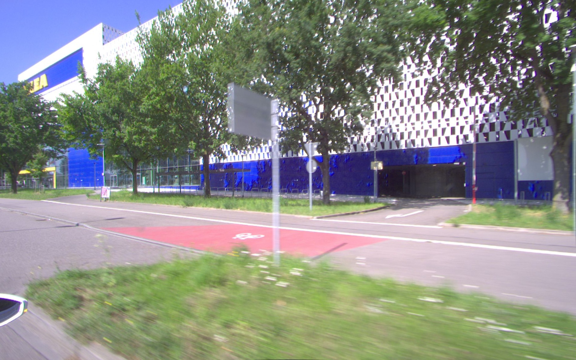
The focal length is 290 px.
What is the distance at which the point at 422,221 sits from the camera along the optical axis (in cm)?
1114

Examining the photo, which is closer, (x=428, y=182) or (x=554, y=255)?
(x=554, y=255)

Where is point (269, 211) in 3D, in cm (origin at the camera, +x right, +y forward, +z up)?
(-90, 1417, -118)

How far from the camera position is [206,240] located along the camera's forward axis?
8383 millimetres

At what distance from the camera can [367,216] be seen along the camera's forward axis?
43.2 feet

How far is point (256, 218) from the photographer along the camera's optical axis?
12.7 metres

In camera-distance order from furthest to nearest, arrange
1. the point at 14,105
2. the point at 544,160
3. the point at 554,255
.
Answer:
the point at 14,105 → the point at 544,160 → the point at 554,255

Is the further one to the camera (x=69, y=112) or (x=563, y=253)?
(x=69, y=112)

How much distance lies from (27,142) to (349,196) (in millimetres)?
46792

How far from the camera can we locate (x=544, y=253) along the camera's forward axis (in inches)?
235

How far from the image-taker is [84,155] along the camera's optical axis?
65.3 m

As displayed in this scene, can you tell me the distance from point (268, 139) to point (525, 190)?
2643 cm

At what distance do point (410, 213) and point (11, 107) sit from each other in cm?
5029

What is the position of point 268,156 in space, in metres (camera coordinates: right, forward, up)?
(-2.45, 37.10, 3.48)

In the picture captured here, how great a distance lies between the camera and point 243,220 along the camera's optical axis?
1214cm

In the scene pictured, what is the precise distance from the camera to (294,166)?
35.1m

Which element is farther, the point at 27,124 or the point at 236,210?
the point at 27,124

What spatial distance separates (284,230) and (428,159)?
22.1 meters

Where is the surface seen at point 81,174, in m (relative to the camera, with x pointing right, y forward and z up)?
(-46.29, 65.90, 2.30)

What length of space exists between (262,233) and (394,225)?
4.53 metres

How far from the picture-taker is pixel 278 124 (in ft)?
17.0

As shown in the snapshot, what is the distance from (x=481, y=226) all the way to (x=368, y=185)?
70.8 feet

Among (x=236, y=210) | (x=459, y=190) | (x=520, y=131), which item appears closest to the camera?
(x=236, y=210)
